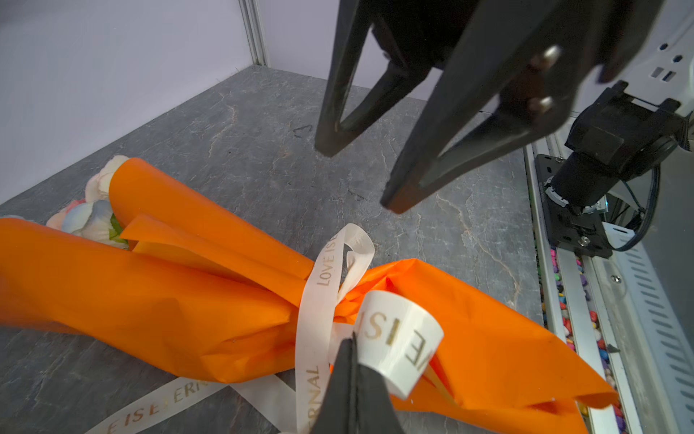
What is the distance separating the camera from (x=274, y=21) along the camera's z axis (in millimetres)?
661

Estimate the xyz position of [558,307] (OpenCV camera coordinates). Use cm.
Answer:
(23.3, 9.8, 27.4)

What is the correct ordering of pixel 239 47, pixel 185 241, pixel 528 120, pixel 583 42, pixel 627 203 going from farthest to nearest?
1. pixel 239 47
2. pixel 627 203
3. pixel 185 241
4. pixel 528 120
5. pixel 583 42

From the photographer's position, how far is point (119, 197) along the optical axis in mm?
231

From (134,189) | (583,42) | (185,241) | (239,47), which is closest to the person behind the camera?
(583,42)

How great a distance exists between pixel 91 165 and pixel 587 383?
637mm

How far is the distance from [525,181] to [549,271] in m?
0.158

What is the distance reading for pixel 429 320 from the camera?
84 millimetres

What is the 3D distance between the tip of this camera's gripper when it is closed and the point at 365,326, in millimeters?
16

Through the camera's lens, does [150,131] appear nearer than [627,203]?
No

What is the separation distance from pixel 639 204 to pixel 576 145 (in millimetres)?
176

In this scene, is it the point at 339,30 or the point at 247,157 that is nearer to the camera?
the point at 339,30

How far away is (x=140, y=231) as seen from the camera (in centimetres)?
13.0

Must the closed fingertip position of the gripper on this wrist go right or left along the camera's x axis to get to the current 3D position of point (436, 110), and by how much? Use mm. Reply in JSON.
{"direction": "right", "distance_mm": 27}

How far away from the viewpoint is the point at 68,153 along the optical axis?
0.407 m

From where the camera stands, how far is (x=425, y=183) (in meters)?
0.097

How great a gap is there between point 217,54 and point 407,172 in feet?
2.431

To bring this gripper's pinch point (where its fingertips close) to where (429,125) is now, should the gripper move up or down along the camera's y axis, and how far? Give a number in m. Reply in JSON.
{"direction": "up", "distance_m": 0.077}

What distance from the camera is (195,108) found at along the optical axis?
527 mm

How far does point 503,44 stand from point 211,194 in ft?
1.285

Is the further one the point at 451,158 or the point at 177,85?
the point at 177,85

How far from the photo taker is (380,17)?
0.108 metres

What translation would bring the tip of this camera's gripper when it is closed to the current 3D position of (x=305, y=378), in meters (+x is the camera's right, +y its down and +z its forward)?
(-0.030, 0.053, 0.071)

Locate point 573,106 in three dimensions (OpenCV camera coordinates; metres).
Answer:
(0.081, -0.037, 0.089)

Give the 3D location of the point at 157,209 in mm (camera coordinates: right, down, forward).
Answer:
(-180, -3, 226)

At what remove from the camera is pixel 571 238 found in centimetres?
32.2

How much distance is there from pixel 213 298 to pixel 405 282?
160 millimetres
